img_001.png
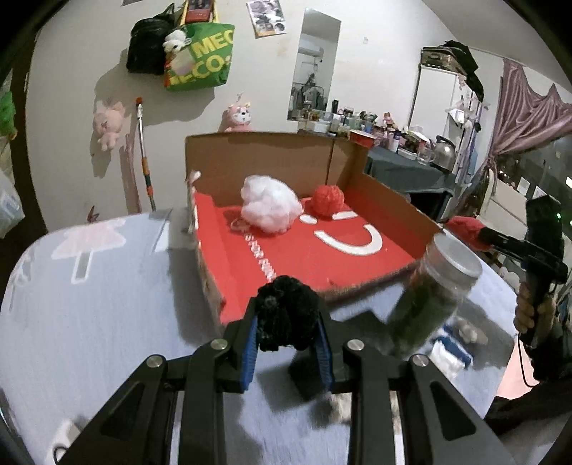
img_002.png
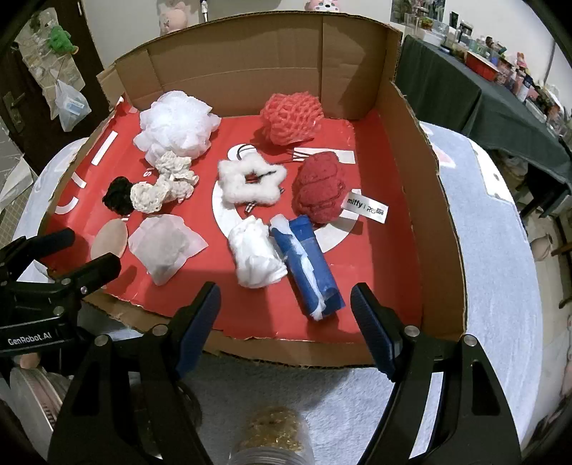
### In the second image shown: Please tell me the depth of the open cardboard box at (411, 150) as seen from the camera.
141 mm.

